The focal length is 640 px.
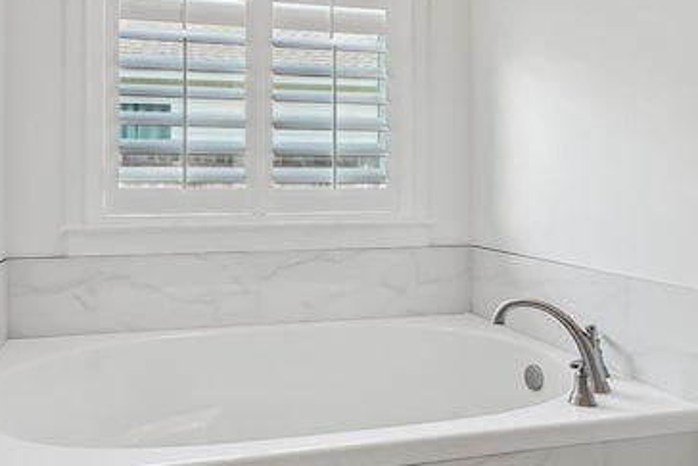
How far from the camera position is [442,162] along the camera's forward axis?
7.45 ft

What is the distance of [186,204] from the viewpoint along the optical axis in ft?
6.47

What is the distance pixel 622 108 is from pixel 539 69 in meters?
0.36

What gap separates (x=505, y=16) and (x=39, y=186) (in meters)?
1.56

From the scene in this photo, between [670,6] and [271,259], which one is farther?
[271,259]

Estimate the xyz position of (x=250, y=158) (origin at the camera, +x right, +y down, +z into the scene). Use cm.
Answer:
(-32, -24, 203)

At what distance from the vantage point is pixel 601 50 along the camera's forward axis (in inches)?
66.3

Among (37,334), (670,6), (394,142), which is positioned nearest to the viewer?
(670,6)

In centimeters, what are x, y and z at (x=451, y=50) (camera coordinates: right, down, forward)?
(36, -65, 225)

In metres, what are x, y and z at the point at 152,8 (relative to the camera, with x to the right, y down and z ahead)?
(-0.61, -0.69, 1.88)

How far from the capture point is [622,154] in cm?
164

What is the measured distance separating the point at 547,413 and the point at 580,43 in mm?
978

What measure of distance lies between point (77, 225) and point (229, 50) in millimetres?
722

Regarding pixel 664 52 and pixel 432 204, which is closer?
pixel 664 52

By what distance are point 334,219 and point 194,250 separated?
472 mm

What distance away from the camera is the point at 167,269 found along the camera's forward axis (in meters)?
1.97

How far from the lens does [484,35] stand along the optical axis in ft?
7.17

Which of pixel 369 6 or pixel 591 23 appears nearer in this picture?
pixel 591 23

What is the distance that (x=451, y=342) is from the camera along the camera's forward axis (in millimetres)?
2115

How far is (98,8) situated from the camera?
6.01 feet

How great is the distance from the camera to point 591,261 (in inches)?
69.5

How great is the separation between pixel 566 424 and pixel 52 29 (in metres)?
1.72

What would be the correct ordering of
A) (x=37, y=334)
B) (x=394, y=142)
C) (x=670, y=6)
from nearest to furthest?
1. (x=670, y=6)
2. (x=37, y=334)
3. (x=394, y=142)
